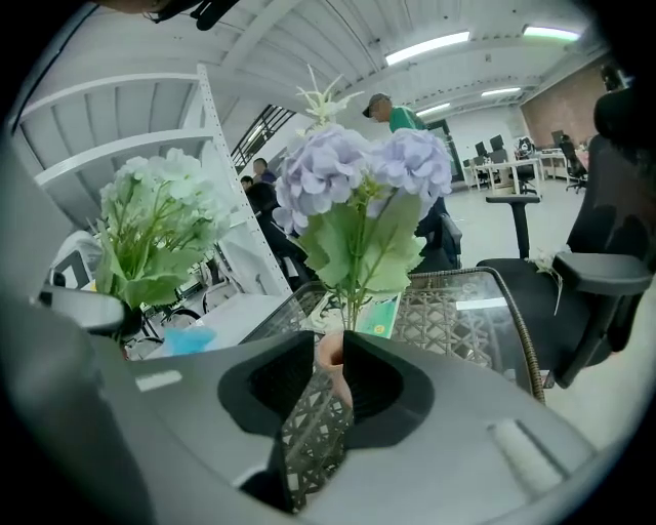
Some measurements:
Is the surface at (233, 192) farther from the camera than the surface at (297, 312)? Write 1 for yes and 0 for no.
1
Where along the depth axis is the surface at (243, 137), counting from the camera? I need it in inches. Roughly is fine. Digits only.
132
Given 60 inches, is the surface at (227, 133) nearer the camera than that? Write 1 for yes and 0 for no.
0
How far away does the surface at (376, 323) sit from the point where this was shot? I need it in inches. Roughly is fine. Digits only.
11
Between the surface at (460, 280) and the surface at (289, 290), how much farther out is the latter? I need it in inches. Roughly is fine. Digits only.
17
